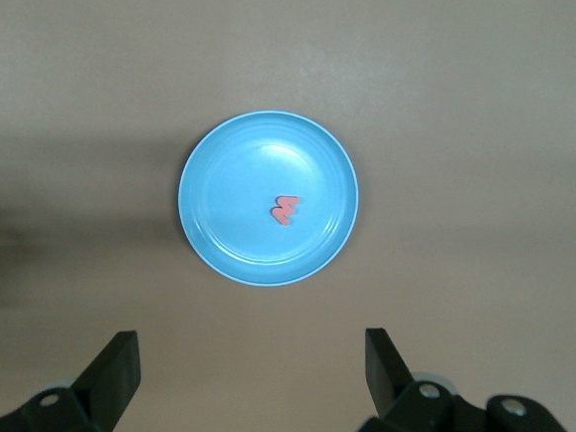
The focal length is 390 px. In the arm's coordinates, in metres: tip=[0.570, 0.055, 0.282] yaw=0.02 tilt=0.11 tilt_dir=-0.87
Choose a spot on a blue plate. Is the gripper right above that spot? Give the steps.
Blue plate: at (269, 187)
Spot straight below the gripper: (249, 199)
Gap right in the image ~ 0.021 m
Gap up in the image ~ 0.013 m
Image right, in the arm's axes = (cos(yaw), sin(yaw)) = (cos(0.02), sin(0.02)) = (1.000, 0.020)
Image up, in the arm's axes = (-sin(yaw), cos(yaw)) = (-0.020, 1.000)
Move = gap right * image right + gap up * image up = 0.021 * (1.000, 0.020) + 0.013 * (-0.020, 1.000) = (0.021, 0.013) m
Target = tip + move = (0.570, 0.055) + (0.021, 0.013) = (0.591, 0.068) m
Distance to move = sqrt(0.021**2 + 0.013**2) = 0.025 m
Lined up (within 0.02 m)? 0.025 >= 0.02, so no
